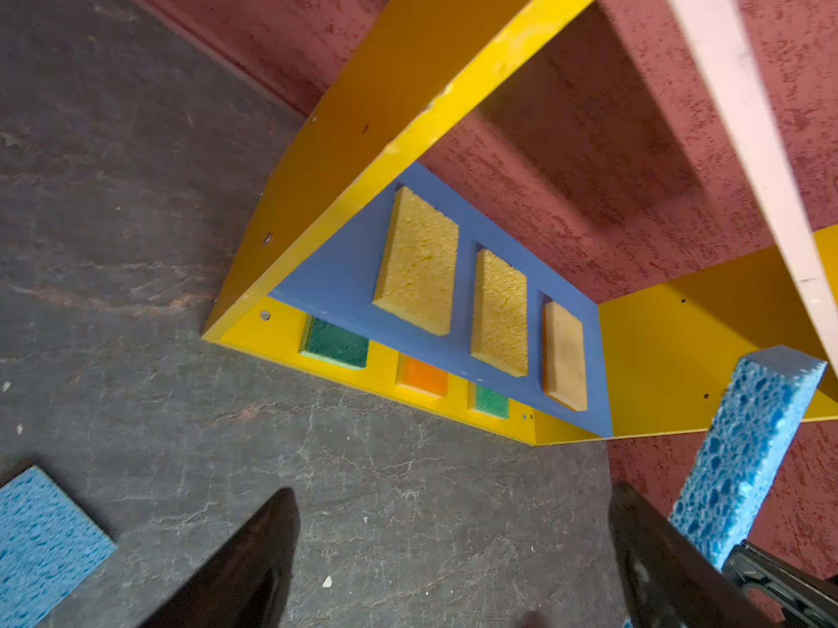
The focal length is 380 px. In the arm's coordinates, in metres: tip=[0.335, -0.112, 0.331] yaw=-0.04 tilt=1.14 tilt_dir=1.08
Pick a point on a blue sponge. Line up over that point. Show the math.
Blue sponge: at (12, 556)
Going straight down, the gripper lands at: (166, 509)
Offset right in the picture ≈ -0.075 m
Offset up in the picture ≈ -0.024 m
Picture right, in the arm's axes = (cos(yaw), sin(yaw)) = (cos(-0.04), sin(-0.04)) = (0.999, -0.040)
Picture up, in the arm's axes = (-sin(yaw), cos(yaw)) = (0.040, 0.999)
Move = offset right · picture right + offset up · picture up = -0.075 · (0.999, -0.040) + (-0.024) · (0.040, 0.999) = (-0.076, -0.021) m
Target = tip + move = (0.335, -0.112) + (-0.076, -0.021) = (0.259, -0.133) m
Length of the move = √((-0.076)² + (-0.021)²) = 0.079 m
Already lined up (within 0.02 m)? 0.079 ≥ 0.02, so no
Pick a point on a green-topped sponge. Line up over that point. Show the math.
Green-topped sponge: at (333, 344)
Going straight down, the gripper lands at: (166, 509)
Offset right in the picture ≈ 0.101 m
Offset up in the picture ≈ 0.143 m
Picture right, in the arm's axes = (cos(yaw), sin(yaw)) = (cos(-0.04), sin(-0.04)) = (0.999, -0.040)
Picture up, in the arm's axes = (-sin(yaw), cos(yaw)) = (0.040, 0.999)
Move = offset right · picture right + offset up · picture up = 0.101 · (0.999, -0.040) + 0.143 · (0.040, 0.999) = (0.107, 0.139) m
Target = tip + move = (0.335, -0.112) + (0.107, 0.139) = (0.442, 0.027) m
Length of the move = √(0.107² + 0.139²) = 0.175 m
Already lined up (within 0.02 m)? 0.175 ≥ 0.02, so no
